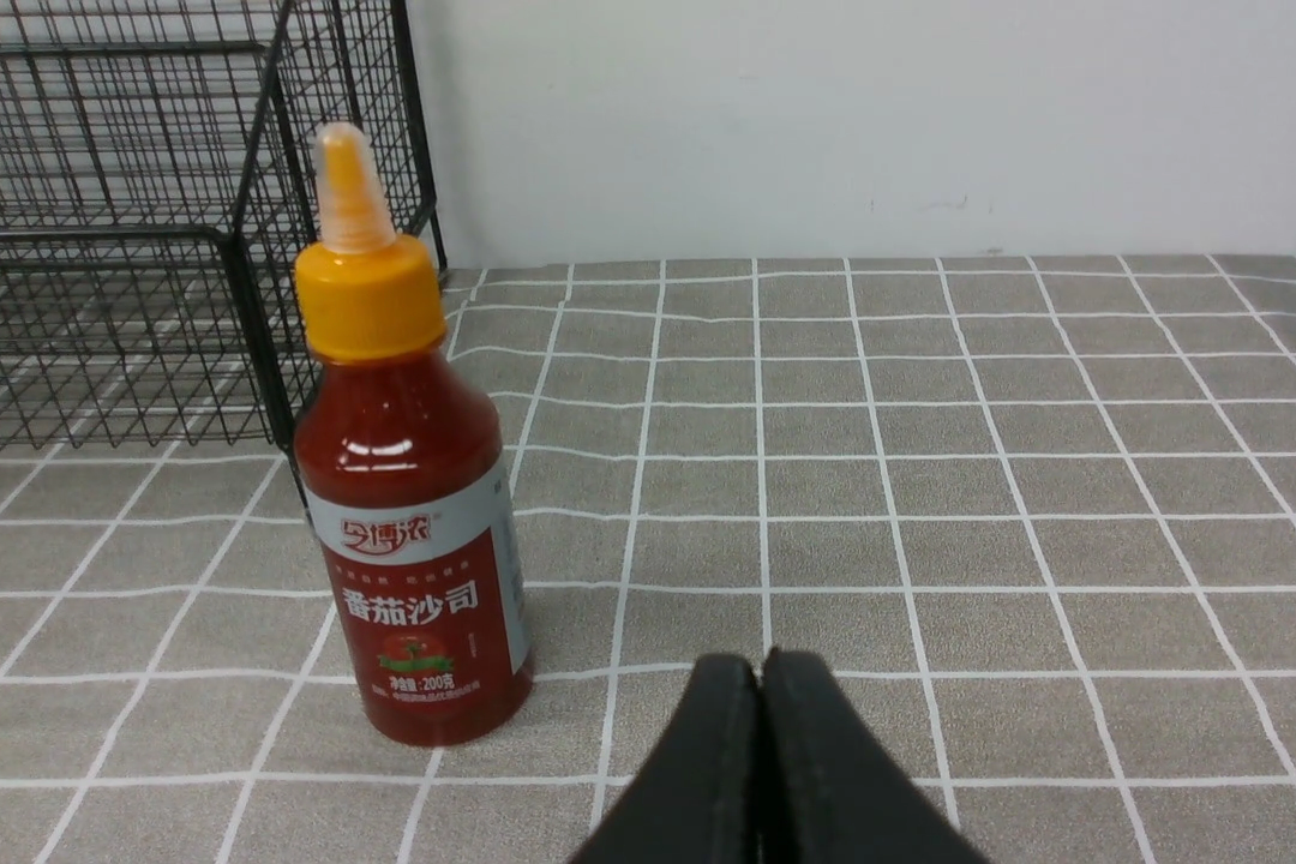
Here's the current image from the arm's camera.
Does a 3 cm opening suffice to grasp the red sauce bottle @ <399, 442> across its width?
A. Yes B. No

B. No

